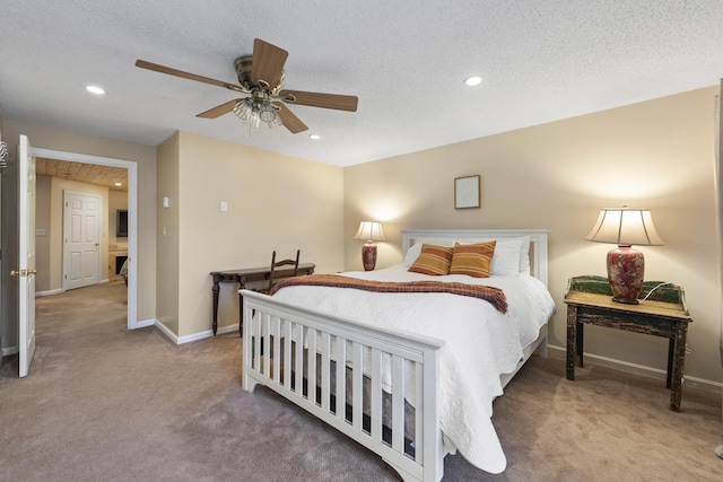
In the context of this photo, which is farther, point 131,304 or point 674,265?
point 131,304

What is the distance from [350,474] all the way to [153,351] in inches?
97.9

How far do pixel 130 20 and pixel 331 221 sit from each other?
339 centimetres

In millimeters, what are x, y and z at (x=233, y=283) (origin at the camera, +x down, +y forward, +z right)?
(512, 3619, -1530)

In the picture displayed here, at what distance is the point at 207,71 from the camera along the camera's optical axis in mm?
2027

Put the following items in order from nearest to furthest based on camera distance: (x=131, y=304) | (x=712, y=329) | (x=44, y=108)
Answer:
(x=712, y=329)
(x=44, y=108)
(x=131, y=304)

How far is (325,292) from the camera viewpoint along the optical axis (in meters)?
1.98

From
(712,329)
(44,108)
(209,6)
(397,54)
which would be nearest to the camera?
(209,6)

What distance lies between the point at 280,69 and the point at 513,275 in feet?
7.75

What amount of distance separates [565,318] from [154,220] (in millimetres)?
4717

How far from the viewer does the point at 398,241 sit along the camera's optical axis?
4.21 m

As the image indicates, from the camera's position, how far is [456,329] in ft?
4.74

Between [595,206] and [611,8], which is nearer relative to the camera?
[611,8]

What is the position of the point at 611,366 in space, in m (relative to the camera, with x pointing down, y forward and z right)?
(1.08, 2.61, 2.15)

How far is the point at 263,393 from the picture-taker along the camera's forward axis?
2.20m

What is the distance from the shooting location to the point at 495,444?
1221mm

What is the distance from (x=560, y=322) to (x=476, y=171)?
1757 mm

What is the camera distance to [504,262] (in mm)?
2738

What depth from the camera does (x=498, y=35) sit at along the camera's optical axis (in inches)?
65.6

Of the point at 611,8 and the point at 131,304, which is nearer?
the point at 611,8

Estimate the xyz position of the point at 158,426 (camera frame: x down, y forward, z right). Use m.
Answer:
(1.11, 1.82, -1.22)

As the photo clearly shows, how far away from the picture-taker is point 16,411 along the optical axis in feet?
6.40

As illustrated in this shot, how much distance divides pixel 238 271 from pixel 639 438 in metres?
3.53
